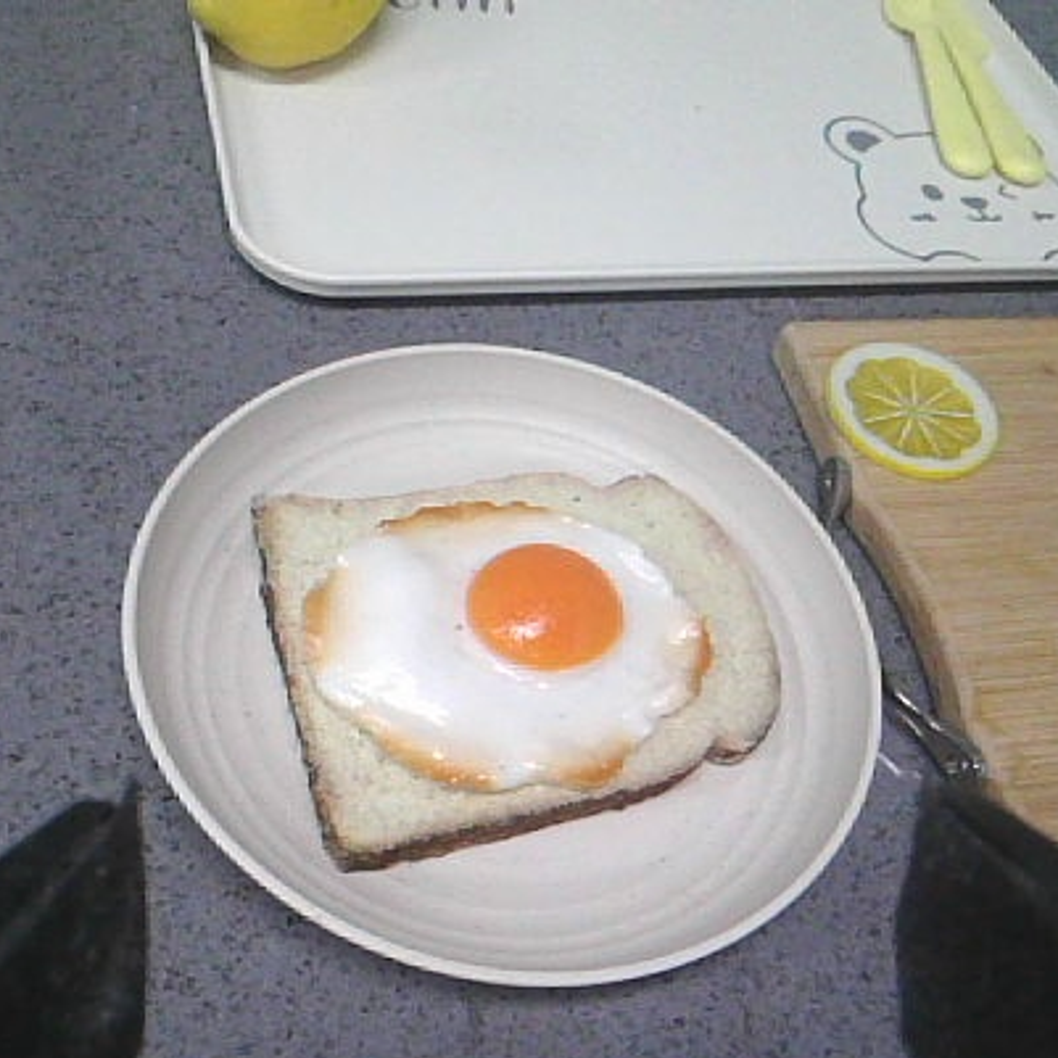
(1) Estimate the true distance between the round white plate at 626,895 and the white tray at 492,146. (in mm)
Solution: 306 millimeters
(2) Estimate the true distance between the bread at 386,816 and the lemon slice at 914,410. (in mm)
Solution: 233 millimeters
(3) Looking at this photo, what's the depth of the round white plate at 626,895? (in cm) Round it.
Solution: 32 centimeters
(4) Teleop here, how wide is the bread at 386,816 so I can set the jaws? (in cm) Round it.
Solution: 13 centimeters
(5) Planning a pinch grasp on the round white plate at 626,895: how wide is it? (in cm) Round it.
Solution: 19 centimeters
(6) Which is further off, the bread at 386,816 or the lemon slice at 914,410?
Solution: the lemon slice
